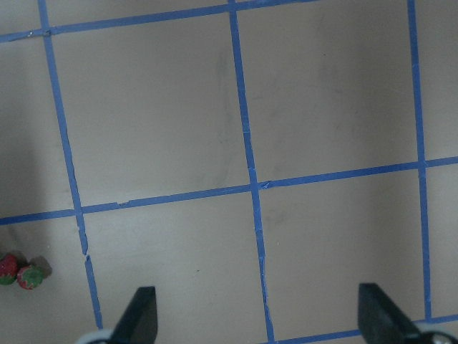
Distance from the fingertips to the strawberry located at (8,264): 42.3 centimeters.
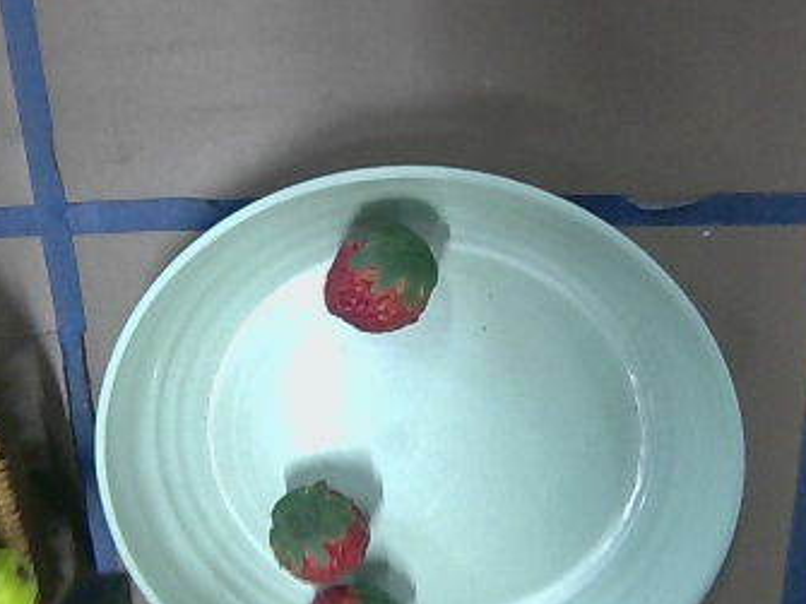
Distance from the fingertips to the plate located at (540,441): 19.9 centimeters.
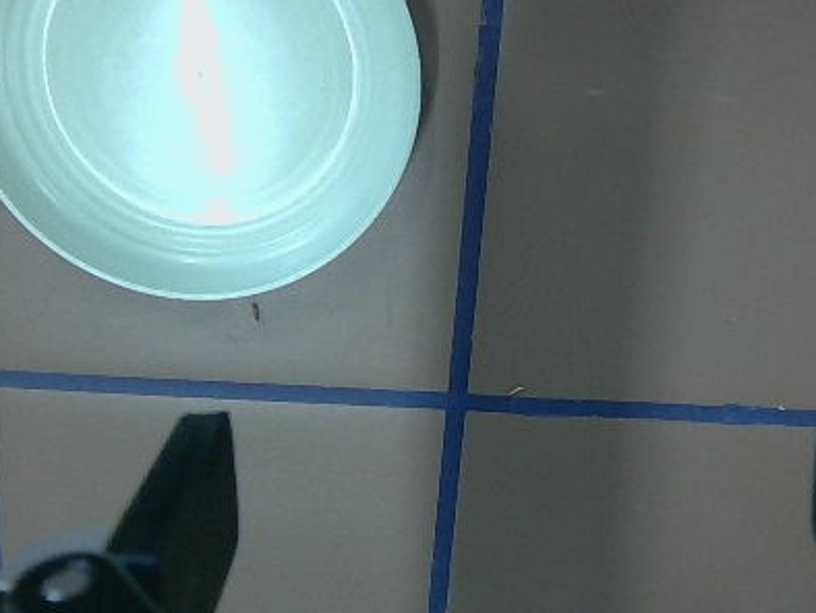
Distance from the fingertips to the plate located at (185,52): 31.1 centimeters.
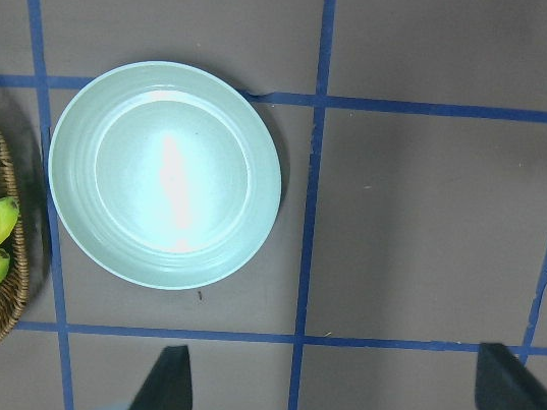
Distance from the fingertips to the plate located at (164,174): 31.0 centimeters.
